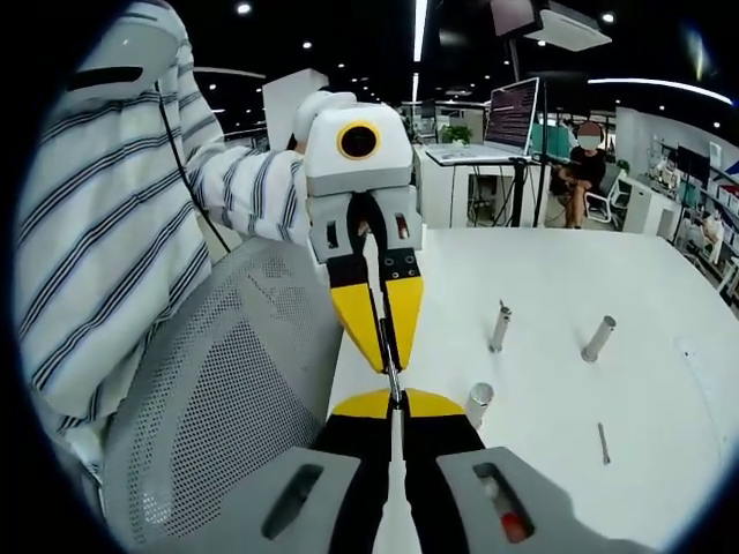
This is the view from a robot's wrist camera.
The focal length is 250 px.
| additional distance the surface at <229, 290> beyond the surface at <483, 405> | 62 millimeters. |
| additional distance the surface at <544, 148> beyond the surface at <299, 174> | 1058 millimeters. |
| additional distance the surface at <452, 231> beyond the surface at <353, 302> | 440 millimeters. |
